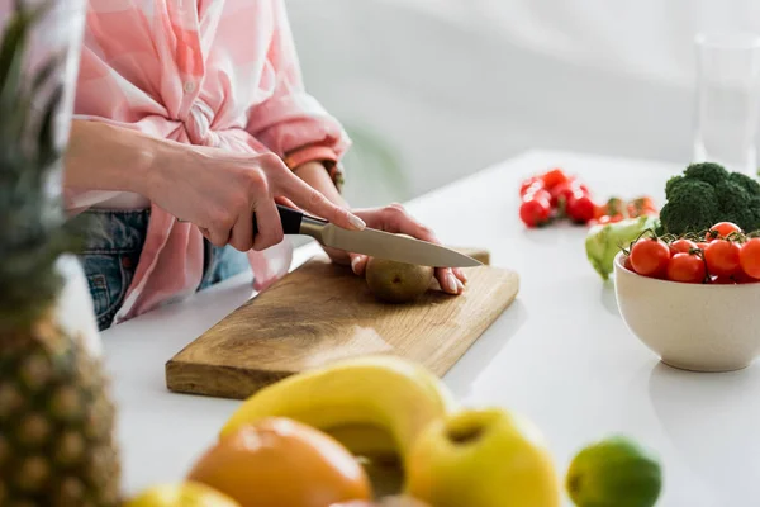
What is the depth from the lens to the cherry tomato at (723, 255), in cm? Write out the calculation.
Edge pixels: (721, 239), (721, 276)
Real size across the line of sight ~ 2.8 cm
Size in pixels = 276 - 239 = 37 px
Focal length ~ 1750 px
Depth = focal length * real size / size in pixels = 1750 * 2.8 / 37 = 132.4 cm
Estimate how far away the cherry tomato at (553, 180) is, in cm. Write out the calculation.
Edge pixels: (543, 185), (565, 174)
Real size across the line of sight ~ 2.8 cm
Size in pixels = sqrt((565 - 543)**2 + (185 - 174)**2) = 25 px
Depth = focal length * real size / size in pixels = 1750 * 2.8 / 25 = 196.0 cm
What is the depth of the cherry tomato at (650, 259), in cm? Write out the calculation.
Edge pixels: (628, 257), (670, 257)
Real size across the line of sight ~ 3.4 cm
Size in pixels = 670 - 628 = 42 px
Depth = focal length * real size / size in pixels = 1750 * 3.4 / 42 = 141.7 cm
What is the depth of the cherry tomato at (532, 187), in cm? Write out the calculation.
Edge pixels: (519, 190), (543, 181)
Real size across the line of sight ~ 2.9 cm
Size in pixels = sqrt((543 - 519)**2 + (190 - 181)**2) = 26 px
Depth = focal length * real size / size in pixels = 1750 * 2.9 / 26 = 195.2 cm
